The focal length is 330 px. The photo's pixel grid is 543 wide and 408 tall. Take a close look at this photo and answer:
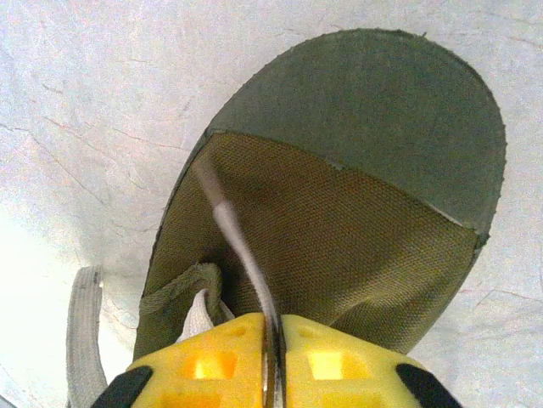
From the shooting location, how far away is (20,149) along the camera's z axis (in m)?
0.19

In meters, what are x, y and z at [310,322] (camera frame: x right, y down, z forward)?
(0.011, 0.029, 0.083)

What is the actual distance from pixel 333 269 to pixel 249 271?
0.03 metres

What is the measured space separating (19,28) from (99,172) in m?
0.08

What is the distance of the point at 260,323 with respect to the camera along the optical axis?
0.08 m

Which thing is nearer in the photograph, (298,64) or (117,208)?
(298,64)

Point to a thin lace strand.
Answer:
[237,246]

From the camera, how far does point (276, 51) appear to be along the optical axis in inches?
4.99

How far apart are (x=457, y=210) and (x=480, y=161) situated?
0.060 ft

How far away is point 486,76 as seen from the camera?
108 mm

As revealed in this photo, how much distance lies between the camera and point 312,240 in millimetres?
109

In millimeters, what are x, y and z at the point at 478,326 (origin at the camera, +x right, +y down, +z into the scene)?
(84, 48, 131)

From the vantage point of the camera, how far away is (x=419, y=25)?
11.0cm

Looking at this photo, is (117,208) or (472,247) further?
(117,208)

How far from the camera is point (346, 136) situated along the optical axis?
105mm

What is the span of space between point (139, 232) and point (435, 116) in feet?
0.48

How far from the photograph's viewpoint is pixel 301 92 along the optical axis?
0.370 feet

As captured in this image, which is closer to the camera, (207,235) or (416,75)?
(416,75)
